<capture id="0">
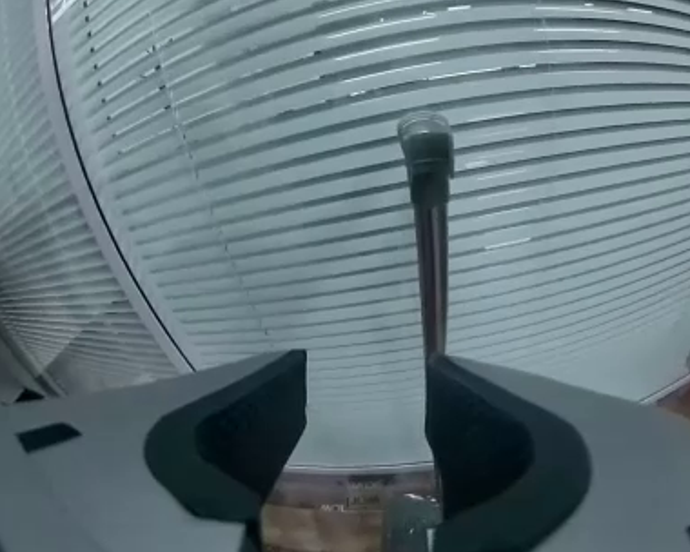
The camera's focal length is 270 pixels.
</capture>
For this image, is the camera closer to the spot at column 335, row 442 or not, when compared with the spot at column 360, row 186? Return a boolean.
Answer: false
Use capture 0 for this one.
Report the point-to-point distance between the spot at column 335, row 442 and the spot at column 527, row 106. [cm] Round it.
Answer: 62 cm
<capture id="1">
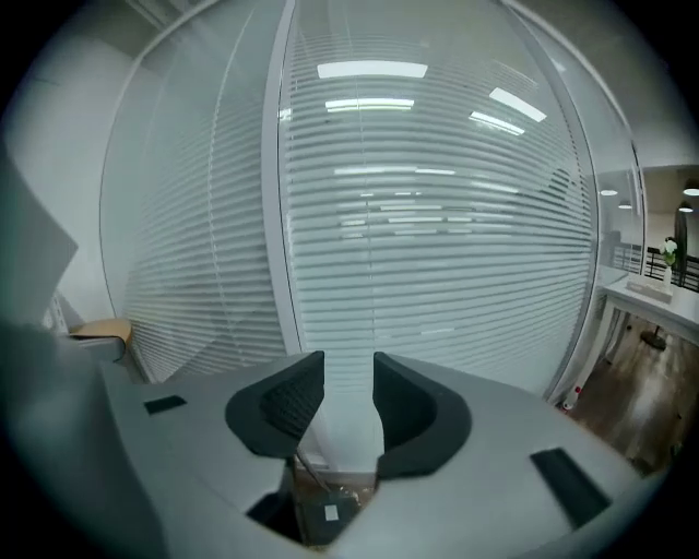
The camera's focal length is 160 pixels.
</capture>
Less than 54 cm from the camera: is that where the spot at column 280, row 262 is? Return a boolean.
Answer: true
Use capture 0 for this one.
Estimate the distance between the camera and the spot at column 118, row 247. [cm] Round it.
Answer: 32 cm
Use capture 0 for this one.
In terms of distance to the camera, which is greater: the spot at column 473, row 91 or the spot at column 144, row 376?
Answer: the spot at column 144, row 376
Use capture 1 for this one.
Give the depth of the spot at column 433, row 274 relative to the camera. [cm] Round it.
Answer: 27 cm
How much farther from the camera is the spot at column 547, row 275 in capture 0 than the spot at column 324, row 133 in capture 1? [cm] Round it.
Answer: 5 cm
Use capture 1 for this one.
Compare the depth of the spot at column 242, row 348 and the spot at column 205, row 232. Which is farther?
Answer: the spot at column 242, row 348
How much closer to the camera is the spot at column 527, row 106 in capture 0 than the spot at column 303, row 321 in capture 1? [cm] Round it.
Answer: 11 cm
